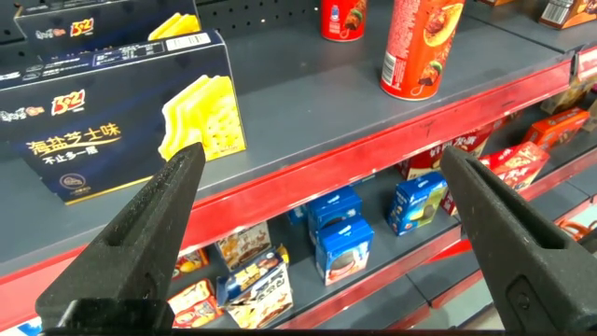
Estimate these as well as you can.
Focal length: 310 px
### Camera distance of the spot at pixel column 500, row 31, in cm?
46.0

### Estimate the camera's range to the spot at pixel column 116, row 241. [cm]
8.1

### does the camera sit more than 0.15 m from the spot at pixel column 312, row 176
Yes.

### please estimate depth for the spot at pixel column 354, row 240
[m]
0.526

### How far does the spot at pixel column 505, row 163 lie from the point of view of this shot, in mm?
673

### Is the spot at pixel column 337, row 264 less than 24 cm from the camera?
No.

